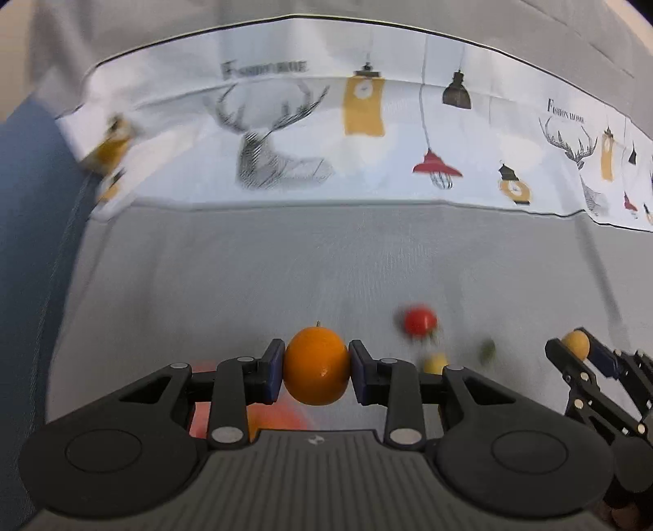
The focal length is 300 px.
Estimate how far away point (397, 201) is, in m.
0.358
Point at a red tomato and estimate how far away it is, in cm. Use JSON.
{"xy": [420, 321], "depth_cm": 26.4}
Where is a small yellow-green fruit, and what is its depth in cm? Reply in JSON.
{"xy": [572, 338], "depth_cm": 17.0}
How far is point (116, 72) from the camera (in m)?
0.276
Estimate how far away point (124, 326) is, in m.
0.249
